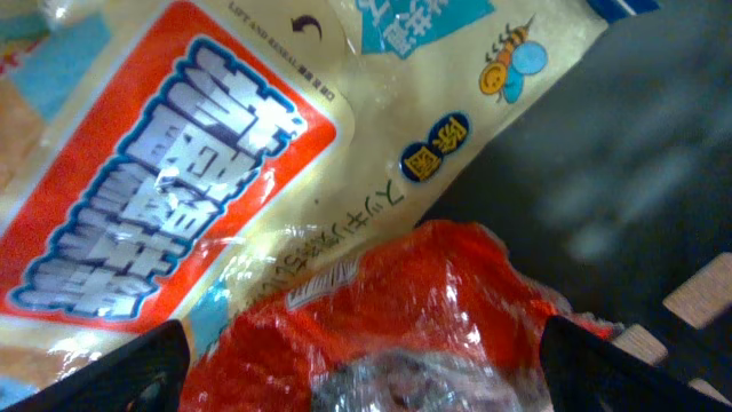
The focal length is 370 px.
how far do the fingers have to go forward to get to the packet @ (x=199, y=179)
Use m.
0.010
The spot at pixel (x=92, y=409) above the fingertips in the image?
no
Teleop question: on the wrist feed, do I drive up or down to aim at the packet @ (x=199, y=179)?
up
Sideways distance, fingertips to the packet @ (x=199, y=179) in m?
left by 0.038
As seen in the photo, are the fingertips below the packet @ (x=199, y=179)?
yes
